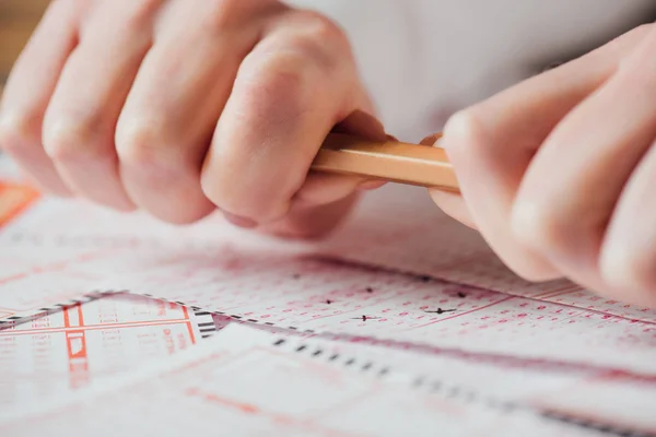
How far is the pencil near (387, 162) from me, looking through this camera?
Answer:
0.264 m
